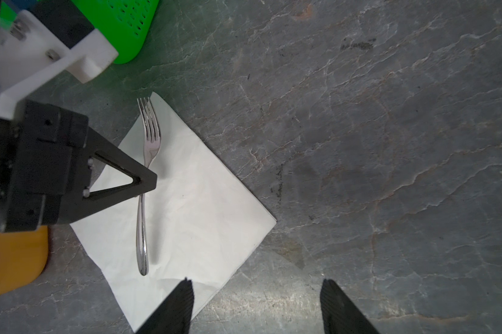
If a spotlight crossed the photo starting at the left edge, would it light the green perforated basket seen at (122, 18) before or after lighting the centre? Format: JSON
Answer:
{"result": "before"}
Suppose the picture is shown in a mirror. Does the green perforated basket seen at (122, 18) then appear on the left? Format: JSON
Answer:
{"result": "no"}
